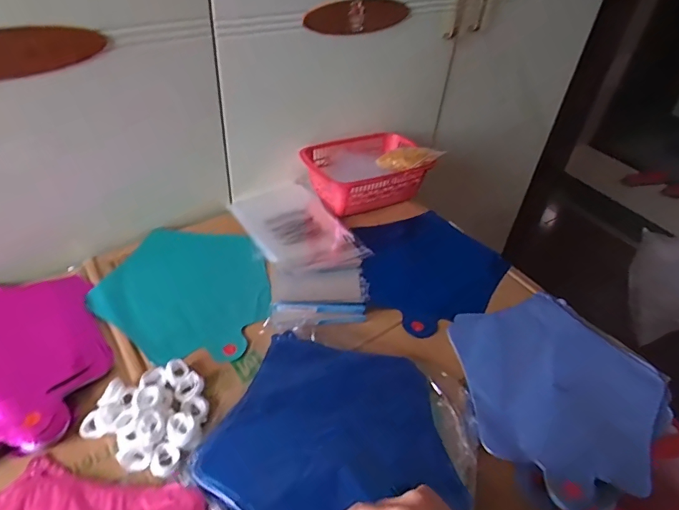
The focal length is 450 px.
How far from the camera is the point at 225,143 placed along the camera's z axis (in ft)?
2.262

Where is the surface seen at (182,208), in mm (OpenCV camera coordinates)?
(-250, -75, 714)

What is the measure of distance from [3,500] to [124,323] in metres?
0.198

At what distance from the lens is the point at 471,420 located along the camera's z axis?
0.494 meters

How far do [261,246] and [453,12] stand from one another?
52.6cm

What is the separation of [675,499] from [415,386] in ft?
1.567

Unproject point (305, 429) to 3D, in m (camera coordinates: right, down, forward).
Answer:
(-0.033, 0.166, 0.439)

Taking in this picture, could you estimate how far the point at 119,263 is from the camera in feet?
2.088

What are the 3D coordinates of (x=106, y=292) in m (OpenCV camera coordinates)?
(-0.302, 0.048, 0.587)

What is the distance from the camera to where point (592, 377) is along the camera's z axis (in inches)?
21.67

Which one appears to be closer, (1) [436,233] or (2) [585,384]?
(2) [585,384]

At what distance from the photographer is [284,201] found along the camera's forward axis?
0.805m

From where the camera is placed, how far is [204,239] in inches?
27.37

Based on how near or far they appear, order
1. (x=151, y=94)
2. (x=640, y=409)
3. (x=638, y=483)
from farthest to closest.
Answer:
(x=151, y=94) → (x=640, y=409) → (x=638, y=483)

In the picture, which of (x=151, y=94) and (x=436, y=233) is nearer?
(x=151, y=94)

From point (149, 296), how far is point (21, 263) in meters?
0.175

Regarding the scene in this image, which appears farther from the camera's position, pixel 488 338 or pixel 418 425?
pixel 488 338

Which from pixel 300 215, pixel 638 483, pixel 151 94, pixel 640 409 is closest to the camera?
pixel 638 483

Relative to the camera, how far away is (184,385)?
19.06 inches

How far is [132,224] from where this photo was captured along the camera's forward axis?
26.63 inches

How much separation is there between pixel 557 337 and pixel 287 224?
1.353 ft

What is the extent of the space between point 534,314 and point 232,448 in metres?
0.414

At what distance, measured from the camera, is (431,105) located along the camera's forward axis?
36.41 inches
